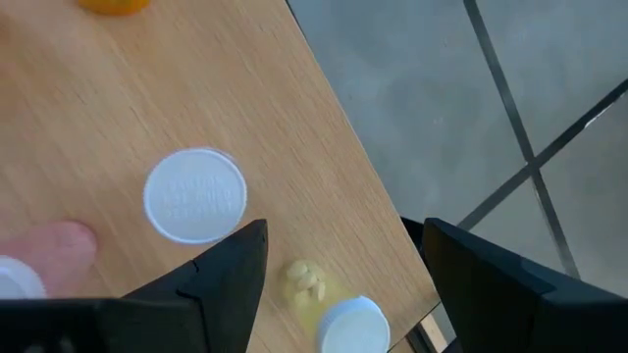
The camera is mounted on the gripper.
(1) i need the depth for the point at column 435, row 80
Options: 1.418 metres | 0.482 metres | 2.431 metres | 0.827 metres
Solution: 1.418 metres
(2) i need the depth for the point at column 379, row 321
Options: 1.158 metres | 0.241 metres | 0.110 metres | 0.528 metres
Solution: 0.110 metres
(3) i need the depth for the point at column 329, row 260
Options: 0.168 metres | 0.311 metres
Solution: 0.168 metres
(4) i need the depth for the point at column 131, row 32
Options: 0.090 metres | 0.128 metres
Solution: 0.128 metres
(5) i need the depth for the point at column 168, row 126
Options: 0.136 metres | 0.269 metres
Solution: 0.136 metres
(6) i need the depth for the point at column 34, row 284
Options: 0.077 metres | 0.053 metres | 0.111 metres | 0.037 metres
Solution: 0.077 metres
